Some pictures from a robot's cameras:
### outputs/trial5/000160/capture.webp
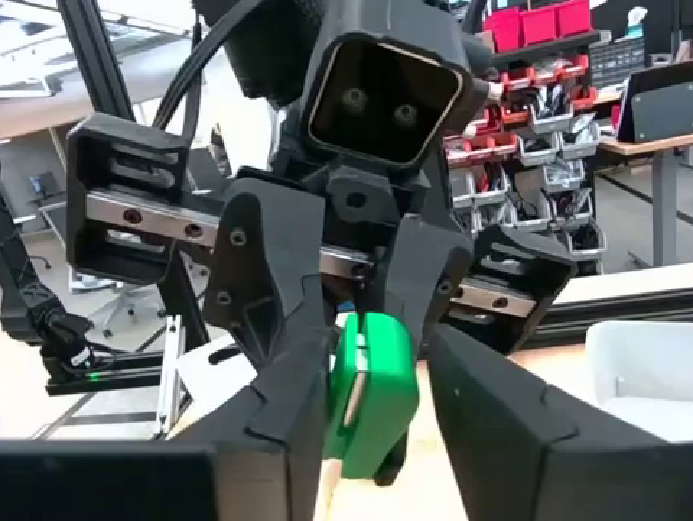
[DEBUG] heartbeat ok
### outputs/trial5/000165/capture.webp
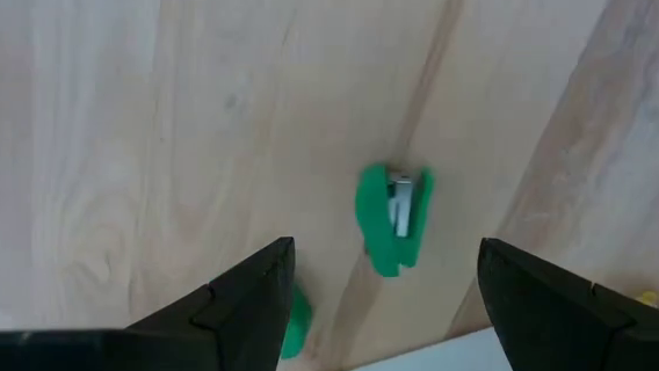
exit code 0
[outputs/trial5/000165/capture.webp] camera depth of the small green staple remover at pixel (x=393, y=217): 13 cm
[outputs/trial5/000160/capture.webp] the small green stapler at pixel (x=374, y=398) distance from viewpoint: 10 cm
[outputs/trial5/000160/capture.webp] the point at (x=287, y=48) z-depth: 20 cm
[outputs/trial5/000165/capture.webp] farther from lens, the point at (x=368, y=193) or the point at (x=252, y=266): The point at (x=368, y=193)
